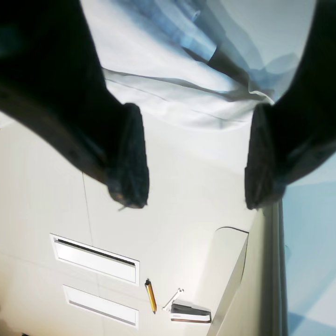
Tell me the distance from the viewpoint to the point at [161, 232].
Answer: 0.491 metres
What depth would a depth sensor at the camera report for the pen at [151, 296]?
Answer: 0.605 metres
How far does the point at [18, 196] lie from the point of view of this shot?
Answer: 0.569 metres
